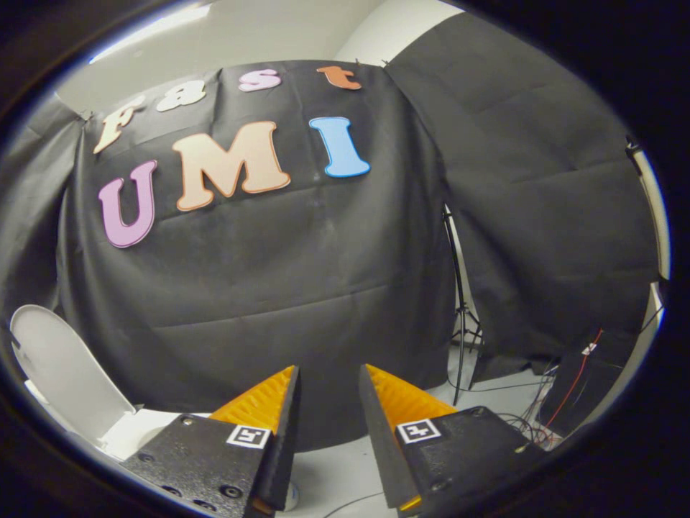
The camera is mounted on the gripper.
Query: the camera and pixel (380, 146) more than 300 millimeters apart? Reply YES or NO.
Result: YES
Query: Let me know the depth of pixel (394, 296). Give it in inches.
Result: 29.7 inches from the camera.
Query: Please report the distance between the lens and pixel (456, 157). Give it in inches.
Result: Somewhere near 31.1 inches.
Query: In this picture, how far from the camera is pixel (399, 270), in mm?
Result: Close to 756 millimeters.
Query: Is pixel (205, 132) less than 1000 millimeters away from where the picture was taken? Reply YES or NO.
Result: YES
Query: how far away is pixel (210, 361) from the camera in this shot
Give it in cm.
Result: 56.4 centimeters, roughly.
